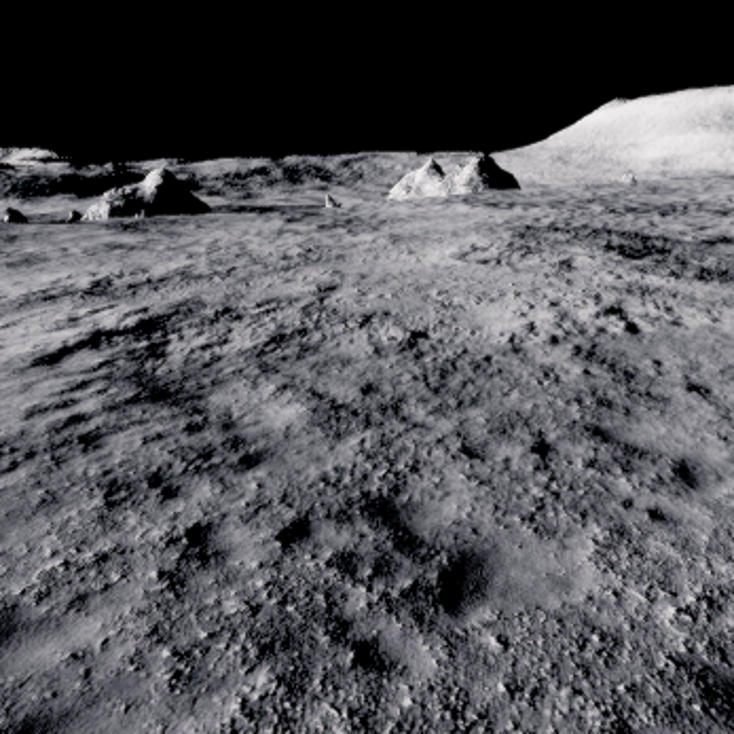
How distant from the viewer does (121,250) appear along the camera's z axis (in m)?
42.8

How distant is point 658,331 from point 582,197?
62.9 m

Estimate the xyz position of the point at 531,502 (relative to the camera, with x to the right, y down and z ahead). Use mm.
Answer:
(1971, 1646, 7923)

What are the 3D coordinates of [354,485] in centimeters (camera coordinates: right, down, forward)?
(-16, 155, 855)

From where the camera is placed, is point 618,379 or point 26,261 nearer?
point 618,379

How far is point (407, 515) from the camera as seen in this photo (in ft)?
25.2

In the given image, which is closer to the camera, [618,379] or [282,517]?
[282,517]

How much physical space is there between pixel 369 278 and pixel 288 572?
68.9 ft

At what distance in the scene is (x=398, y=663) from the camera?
5004mm

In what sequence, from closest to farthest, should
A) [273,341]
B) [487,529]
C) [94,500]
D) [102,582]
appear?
1. [102,582]
2. [487,529]
3. [94,500]
4. [273,341]

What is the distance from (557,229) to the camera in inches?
1650

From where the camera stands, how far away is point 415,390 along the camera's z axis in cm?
1263

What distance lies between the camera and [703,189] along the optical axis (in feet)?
252

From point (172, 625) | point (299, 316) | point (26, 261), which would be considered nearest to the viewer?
point (172, 625)

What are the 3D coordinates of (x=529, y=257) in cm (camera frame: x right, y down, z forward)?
(708, -457, 3036)

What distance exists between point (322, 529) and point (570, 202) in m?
66.8

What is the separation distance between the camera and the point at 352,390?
41.9ft

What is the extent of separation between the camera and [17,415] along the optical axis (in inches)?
457

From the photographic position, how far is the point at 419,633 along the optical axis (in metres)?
5.39

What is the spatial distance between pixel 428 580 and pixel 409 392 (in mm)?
6457

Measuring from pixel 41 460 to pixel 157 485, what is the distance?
2.12 m

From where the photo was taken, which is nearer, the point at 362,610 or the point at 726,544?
the point at 362,610

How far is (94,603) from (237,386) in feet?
25.4
